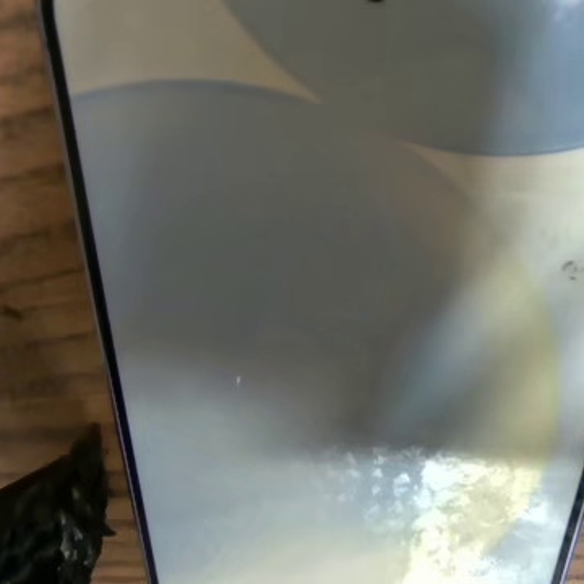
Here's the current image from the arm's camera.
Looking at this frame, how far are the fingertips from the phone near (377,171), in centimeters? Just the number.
6
